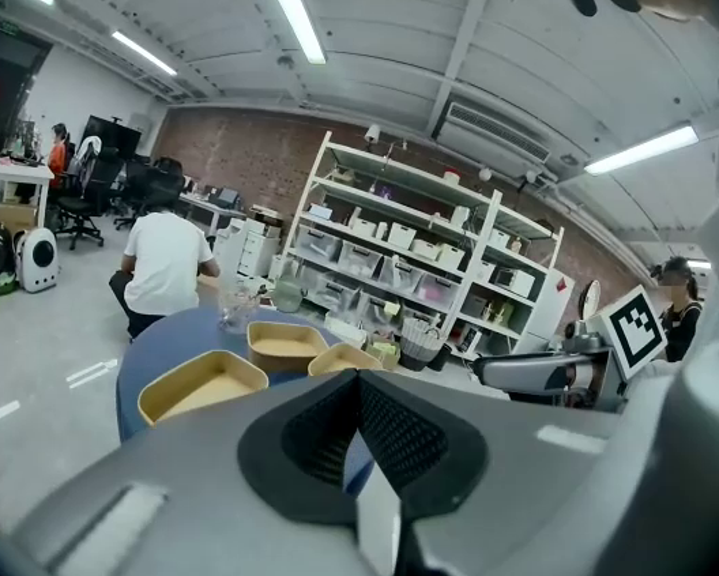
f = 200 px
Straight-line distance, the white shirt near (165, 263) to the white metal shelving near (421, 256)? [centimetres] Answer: It's about 199.9cm.
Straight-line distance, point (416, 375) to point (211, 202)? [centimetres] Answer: It's about 351.2cm.
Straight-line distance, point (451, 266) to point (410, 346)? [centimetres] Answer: It's about 94.5cm.
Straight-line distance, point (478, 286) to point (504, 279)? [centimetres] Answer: It's about 34.0cm.
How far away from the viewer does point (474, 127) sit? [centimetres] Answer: It's about 166.2cm away.
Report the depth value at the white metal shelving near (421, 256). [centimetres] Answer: 200.5cm from the camera.
